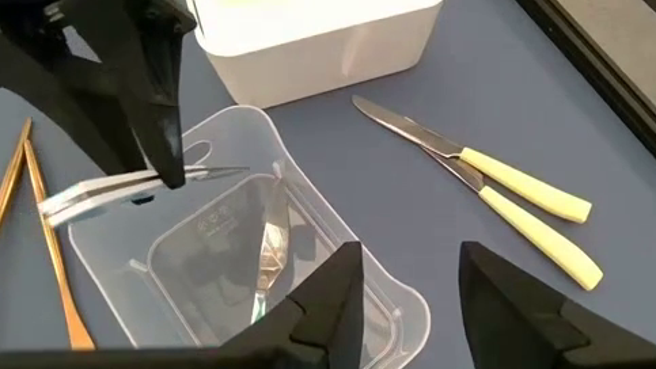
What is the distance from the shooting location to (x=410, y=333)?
10.04 inches

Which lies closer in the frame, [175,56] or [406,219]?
[175,56]

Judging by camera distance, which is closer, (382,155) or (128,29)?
(128,29)

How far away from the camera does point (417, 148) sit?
37.3cm

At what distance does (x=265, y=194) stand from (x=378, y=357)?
0.15 m

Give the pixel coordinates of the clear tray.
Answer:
[235, 247]

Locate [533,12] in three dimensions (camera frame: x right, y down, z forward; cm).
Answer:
(20.2, -17.0, 42.2)

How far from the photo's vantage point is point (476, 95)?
39.1 cm

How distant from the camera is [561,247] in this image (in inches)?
12.50

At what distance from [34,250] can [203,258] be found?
0.13 m

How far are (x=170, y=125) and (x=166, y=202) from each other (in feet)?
0.62

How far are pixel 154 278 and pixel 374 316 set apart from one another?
166 mm

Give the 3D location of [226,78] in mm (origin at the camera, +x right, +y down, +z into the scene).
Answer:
(-76, -80, 343)

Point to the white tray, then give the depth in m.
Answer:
(329, 8), 0.440 m

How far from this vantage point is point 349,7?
439 millimetres

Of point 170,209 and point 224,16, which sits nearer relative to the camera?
point 170,209

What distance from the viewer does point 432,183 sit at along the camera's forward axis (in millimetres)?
359

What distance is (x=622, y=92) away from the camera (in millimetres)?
367

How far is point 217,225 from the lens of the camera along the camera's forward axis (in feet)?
1.16
